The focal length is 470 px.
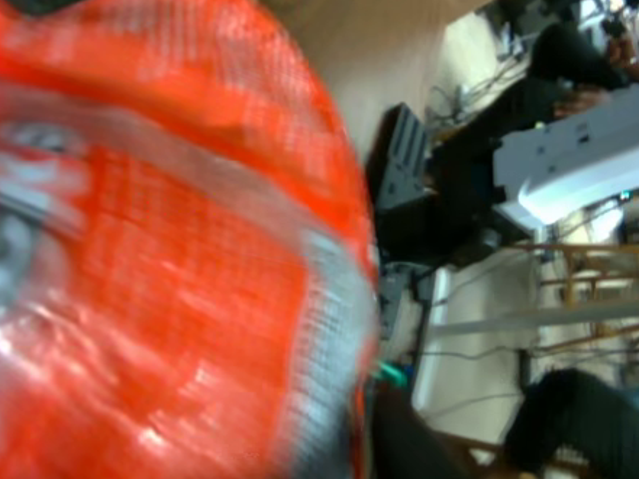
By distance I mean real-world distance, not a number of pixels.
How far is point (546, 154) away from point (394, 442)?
1.041ft

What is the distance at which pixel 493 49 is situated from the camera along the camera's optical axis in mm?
3402

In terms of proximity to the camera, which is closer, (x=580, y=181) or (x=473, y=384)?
(x=580, y=181)

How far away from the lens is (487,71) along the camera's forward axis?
321.6cm

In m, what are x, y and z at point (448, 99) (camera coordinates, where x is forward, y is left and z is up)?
(2.693, -0.735, 0.804)

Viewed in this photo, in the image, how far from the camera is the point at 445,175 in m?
0.405

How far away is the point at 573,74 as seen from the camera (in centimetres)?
177.2

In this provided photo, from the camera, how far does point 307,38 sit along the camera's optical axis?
51.9 centimetres

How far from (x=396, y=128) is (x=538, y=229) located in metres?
0.254

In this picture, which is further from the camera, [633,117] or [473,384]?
[473,384]

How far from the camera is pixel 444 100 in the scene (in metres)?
2.646

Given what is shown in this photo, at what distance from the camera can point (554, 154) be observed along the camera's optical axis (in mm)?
329

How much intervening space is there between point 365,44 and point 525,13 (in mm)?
3353

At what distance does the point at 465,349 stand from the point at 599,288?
971 millimetres

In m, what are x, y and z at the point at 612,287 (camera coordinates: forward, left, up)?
(2.397, -1.484, -0.243)

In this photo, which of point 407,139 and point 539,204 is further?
point 407,139

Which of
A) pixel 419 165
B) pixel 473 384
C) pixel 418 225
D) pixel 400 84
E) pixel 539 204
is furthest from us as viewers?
pixel 473 384

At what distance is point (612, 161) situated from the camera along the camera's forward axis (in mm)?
297

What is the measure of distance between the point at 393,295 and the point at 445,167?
14.0cm

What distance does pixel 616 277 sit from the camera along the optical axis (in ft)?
7.798

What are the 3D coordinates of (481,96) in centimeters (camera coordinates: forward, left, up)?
(302.9, -104.1, 92.3)

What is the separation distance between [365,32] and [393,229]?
0.310 metres

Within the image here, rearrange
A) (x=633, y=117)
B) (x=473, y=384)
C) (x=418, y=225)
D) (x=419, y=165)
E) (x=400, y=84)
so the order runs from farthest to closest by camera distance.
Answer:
(x=473, y=384) → (x=400, y=84) → (x=419, y=165) → (x=418, y=225) → (x=633, y=117)
